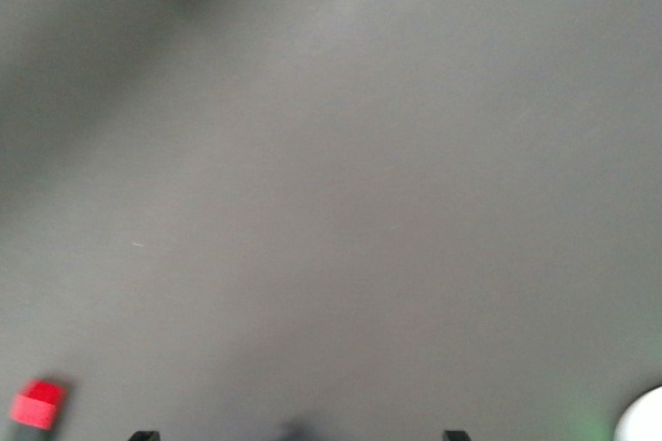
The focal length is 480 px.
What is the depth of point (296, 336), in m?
0.592
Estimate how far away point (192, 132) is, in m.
0.510
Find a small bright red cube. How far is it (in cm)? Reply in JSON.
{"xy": [36, 404], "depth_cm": 55.5}
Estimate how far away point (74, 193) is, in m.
0.516
